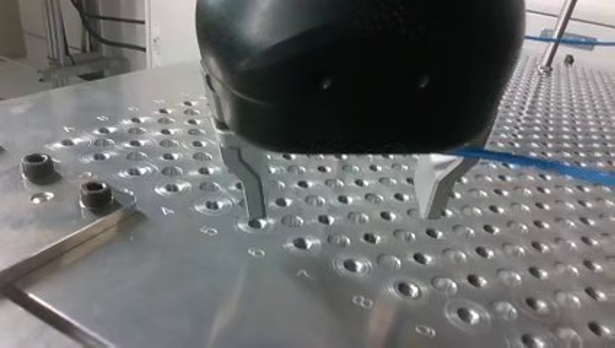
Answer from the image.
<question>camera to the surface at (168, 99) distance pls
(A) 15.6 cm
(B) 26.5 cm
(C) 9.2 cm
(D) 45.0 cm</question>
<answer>B</answer>
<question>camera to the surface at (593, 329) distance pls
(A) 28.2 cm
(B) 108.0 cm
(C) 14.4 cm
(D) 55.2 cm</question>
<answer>C</answer>
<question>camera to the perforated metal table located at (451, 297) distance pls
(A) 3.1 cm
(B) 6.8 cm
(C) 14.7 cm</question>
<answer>C</answer>
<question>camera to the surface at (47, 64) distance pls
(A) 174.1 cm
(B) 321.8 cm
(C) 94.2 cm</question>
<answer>A</answer>
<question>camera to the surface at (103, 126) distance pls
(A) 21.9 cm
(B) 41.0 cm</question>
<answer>A</answer>
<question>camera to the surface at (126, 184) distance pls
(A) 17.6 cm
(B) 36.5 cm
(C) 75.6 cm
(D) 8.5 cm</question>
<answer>A</answer>
